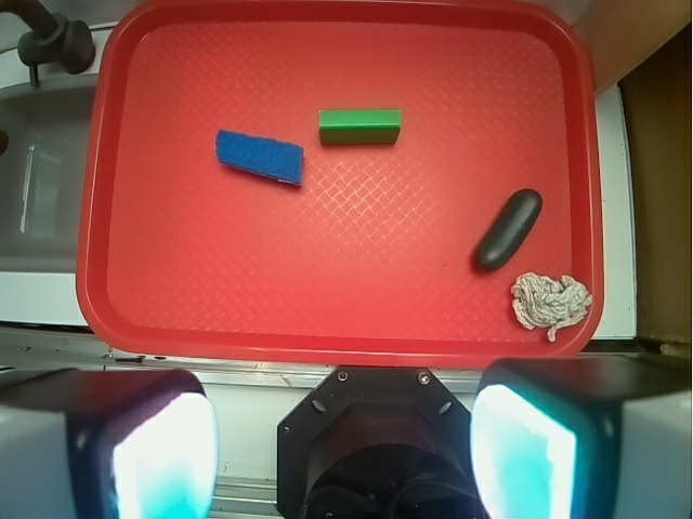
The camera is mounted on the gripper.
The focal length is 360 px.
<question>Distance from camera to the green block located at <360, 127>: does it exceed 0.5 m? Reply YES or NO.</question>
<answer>NO</answer>
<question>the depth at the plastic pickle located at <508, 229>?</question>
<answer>about 0.262 m</answer>
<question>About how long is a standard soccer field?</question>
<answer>It is usually about 100 to 110 meters long.</answer>
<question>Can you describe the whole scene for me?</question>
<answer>A red tray with a textured surface holds a blue block, a green block, a dark rounded oblong object and a wad of pale string. To the left of the tray is part of a gray sink with a faucet, and there are brown panels on the right. My gripper is at the bottom, with bright glowing patches on both fingers.</answer>
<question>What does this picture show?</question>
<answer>It shows a top-down view of a red tray holding a few small objects, with two gripper fingers reaching in at the bottom of the frame.</answer>
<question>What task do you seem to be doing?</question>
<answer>I seem to be getting ready to pick up or move small objects on a tray, though I'm not holding anything yet.</answer>
